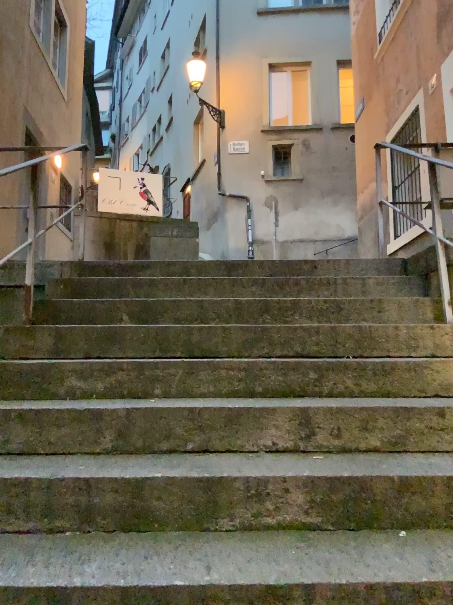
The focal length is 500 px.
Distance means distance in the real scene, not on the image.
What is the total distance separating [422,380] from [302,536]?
98 centimetres

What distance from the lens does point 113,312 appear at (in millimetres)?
2852

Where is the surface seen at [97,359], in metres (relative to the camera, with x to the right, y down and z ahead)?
(-0.60, 0.30, 2.34)

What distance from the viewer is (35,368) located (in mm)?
2213

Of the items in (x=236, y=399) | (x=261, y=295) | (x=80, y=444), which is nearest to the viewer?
(x=80, y=444)

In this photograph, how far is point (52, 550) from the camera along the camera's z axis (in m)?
1.34

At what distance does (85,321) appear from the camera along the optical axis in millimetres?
2732

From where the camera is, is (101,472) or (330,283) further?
(330,283)

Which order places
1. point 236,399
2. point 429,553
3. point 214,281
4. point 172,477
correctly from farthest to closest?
point 214,281 → point 236,399 → point 172,477 → point 429,553

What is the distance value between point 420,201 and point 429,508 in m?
2.68

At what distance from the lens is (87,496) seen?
4.84 feet

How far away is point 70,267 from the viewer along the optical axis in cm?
363

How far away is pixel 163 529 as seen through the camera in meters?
1.46

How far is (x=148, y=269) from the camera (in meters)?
3.58

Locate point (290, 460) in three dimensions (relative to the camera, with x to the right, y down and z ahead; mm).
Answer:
(213, 542, 1648)

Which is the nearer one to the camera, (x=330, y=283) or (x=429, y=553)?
(x=429, y=553)

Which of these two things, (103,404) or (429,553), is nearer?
(429,553)

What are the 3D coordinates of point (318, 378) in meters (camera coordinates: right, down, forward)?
(0.40, 0.35, 2.14)

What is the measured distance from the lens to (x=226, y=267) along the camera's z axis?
3658 millimetres

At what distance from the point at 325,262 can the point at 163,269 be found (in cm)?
114

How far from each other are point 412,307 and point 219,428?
1622 millimetres

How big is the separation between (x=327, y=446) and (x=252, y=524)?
461 mm

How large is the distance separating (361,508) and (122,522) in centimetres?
71
